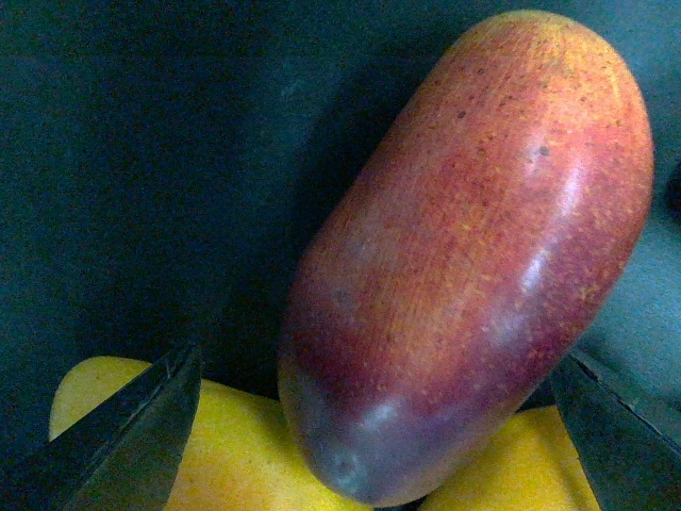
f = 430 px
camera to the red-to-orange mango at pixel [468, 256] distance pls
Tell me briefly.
Its depth is about 7.0 centimetres.
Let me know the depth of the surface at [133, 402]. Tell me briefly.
Maybe 7.6 centimetres.
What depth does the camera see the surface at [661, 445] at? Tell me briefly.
Its depth is about 6.9 centimetres.
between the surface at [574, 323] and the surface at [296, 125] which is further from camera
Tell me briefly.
The surface at [296, 125], by depth.
